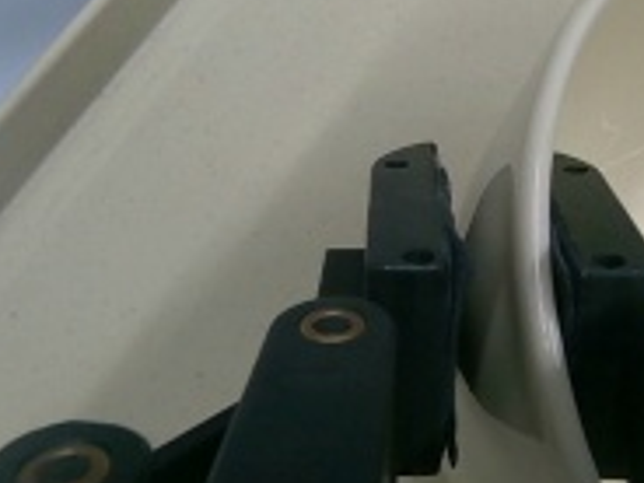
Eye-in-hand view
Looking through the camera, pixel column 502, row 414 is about 8.4 cm away.
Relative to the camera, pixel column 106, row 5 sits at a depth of 15.5 cm.
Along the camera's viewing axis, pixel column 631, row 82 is 12.9 cm out.
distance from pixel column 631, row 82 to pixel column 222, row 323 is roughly 8.9 cm
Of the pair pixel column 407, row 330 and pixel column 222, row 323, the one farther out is pixel column 222, row 323.
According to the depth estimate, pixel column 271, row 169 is 16.1 cm from the camera.
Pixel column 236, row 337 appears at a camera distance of 15.1 cm.
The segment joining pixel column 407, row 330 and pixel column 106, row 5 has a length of 10.5 cm.
